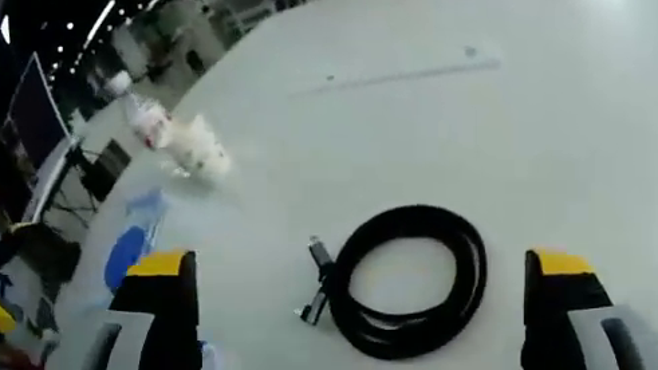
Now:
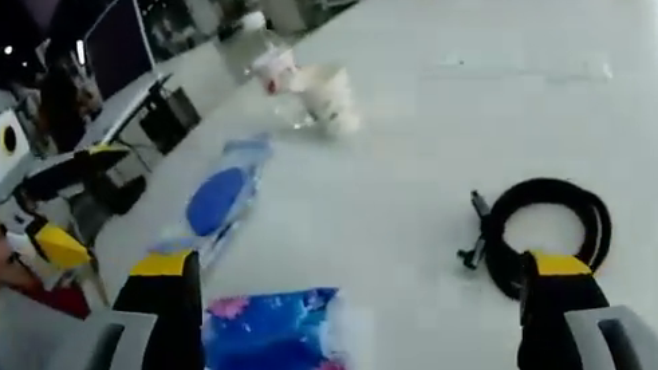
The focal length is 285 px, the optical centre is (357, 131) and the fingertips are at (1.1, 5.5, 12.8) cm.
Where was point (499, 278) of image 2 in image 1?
[346, 332]
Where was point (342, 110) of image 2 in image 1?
[207, 157]
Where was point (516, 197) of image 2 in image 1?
[369, 236]
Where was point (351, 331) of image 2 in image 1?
out of view
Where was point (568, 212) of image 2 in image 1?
[436, 245]
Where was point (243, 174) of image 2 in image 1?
[142, 233]
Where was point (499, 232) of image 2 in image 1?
[345, 281]
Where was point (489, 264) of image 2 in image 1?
[336, 317]
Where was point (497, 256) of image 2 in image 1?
[339, 310]
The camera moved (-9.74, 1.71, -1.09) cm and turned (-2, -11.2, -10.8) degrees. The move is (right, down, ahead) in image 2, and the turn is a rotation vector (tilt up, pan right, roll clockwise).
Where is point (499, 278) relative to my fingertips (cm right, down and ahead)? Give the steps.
Match in image 1: (346, 332)
Lens distortion: too large to triangulate
Depth by eye ≈ 15.8 cm
Right of the camera ≈ 9.7 cm
Down from the camera ≈ 10.0 cm
Offset = (right, down, depth) - fingertips = (9.7, 10.0, 15.8) - (1.1, 5.5, 12.8) = (8.6, 4.5, 3.0) cm
Would closing now pinch that exact spot? no
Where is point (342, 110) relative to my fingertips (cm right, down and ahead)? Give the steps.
Match in image 1: (207, 157)
Lens distortion: too large to triangulate
Depth by eye ≈ 33.7 cm
Right of the camera = (x - centre x) × depth / focal length = (342 - 357) × 33.7 / 285 = -1.8 cm
Down from the camera = (y - centre y) × depth / focal length = (110 - 131) × 33.7 / 285 = -2.5 cm
Offset = (right, down, depth) - fingertips = (-1.8, -2.5, 33.7) - (1.1, 5.5, 12.8) = (-2.9, -8.0, 20.9) cm
Would closing now pinch that exact spot? no
